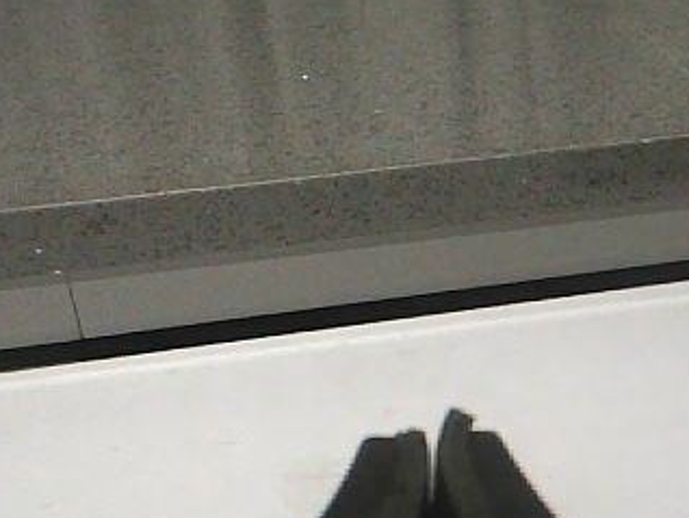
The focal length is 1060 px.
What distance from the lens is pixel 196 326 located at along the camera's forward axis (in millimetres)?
601

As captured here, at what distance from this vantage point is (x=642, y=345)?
0.56 m

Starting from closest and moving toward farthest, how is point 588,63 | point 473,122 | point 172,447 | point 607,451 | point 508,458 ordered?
1. point 508,458
2. point 607,451
3. point 172,447
4. point 473,122
5. point 588,63

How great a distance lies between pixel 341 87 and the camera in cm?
67.0

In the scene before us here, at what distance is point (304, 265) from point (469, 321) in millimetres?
98

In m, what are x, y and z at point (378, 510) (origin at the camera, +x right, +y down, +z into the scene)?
(0.003, 0.024, 0.100)

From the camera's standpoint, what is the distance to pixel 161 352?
23.48 inches

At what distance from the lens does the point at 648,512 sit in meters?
0.45

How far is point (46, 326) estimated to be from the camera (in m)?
0.59

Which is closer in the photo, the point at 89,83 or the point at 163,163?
the point at 163,163

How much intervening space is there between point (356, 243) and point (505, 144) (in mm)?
98

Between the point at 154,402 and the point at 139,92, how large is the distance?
226 mm

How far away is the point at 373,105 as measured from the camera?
0.64 meters

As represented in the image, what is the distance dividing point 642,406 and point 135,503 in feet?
0.81

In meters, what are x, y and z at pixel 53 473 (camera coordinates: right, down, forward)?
(-0.136, 0.101, 0.513)

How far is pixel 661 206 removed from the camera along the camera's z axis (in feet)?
1.96

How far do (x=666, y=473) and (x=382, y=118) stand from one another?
0.26 m

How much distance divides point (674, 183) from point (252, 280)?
23.9cm

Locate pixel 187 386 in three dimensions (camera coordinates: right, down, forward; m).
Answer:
(-0.082, 0.067, 0.565)

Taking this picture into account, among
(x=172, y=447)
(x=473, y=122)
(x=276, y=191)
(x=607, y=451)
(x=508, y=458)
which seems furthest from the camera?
(x=473, y=122)

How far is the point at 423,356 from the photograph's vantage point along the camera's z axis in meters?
0.57

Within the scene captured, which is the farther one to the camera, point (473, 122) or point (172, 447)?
point (473, 122)
